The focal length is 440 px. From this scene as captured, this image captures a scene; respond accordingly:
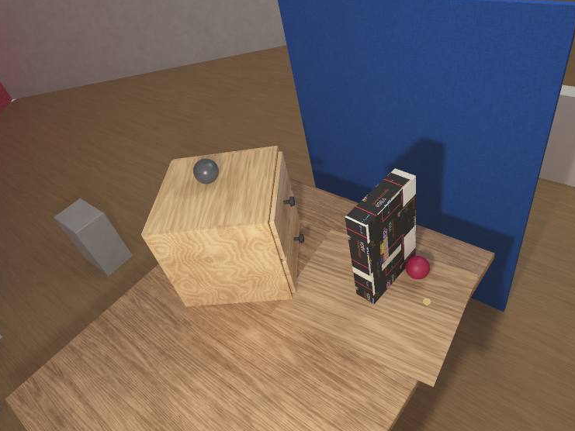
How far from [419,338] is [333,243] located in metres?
0.39

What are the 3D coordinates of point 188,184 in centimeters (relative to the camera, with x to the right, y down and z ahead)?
(-26.4, -8.2, 117.2)

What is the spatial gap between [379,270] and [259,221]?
1.067ft

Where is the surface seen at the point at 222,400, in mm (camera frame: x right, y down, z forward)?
(-155, 441, 1036)

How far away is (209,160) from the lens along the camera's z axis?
1.12 metres

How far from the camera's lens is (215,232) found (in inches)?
40.77

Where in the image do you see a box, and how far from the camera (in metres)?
[382,234], 1.017 metres

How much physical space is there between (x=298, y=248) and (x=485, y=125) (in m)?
0.65

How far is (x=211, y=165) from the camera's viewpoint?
1118mm

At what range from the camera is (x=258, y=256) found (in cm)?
108.8

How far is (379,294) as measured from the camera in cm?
113.8

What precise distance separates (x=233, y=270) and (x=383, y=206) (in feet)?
1.38

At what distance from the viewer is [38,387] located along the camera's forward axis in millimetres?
1167

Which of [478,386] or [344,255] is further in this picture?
[478,386]

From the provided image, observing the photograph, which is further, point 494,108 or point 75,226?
point 75,226

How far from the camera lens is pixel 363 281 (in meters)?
1.10

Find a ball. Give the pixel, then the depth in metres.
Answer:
(206,170), 1.110 metres

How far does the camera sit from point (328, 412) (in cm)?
96.5

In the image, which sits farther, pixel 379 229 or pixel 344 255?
pixel 344 255
